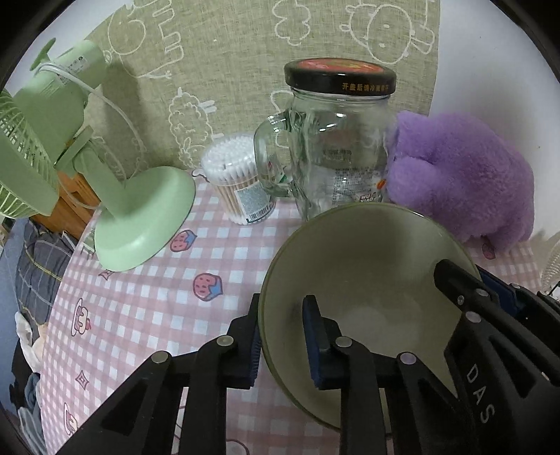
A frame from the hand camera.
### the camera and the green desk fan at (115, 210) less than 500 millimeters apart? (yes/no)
yes

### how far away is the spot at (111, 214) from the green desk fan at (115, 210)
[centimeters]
3.4 centimeters

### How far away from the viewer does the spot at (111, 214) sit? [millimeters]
229 millimeters

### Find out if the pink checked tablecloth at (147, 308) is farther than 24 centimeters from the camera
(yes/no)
no

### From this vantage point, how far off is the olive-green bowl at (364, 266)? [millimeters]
144 millimeters

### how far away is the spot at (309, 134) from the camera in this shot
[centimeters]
12.3 centimeters

